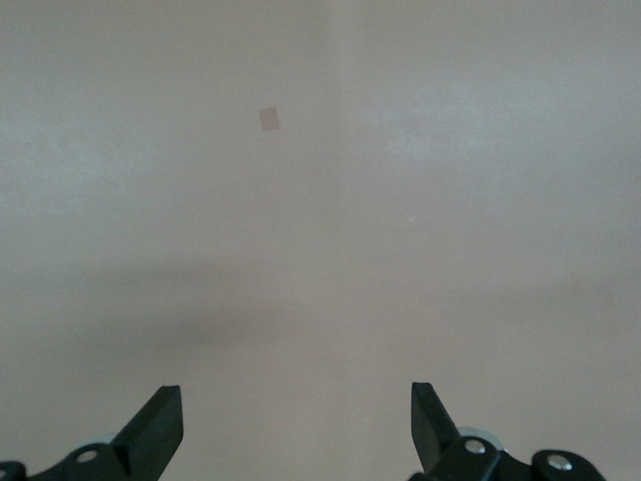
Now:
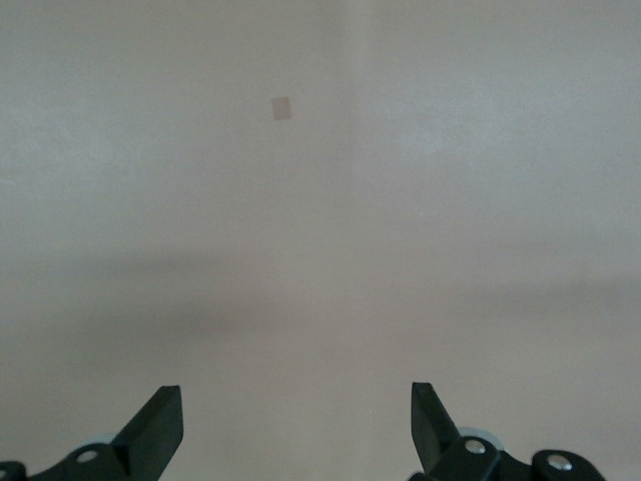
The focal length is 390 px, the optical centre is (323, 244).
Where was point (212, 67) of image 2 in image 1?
[200, 80]
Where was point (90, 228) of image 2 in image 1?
[82, 242]
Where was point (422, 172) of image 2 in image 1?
[410, 178]
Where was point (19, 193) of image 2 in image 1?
[11, 209]
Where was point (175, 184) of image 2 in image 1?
[166, 197]
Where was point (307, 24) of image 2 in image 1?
[293, 35]
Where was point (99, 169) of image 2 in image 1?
[90, 184]
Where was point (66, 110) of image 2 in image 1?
[56, 126]
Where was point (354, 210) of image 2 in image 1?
[344, 218]
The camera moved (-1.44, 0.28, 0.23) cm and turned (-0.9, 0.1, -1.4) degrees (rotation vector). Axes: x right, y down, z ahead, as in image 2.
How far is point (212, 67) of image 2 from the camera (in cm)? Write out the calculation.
Same point in image 1: (200, 80)
Lens distortion: small
Corrected for the turn = (200, 80) rotated by (0.9, -0.1, 1.4) degrees = (203, 70)
Parallax in x = 203 - 212 = -9 px, too small to triangulate
Depth ≈ 51.8 cm
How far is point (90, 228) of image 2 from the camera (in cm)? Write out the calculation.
Same point in image 1: (82, 242)
Lens distortion: small
Corrected for the turn = (82, 242) rotated by (0.9, -0.1, 1.4) degrees = (81, 230)
Parallax in x = 81 - 90 = -9 px, too small to triangulate
Depth ≈ 55.1 cm
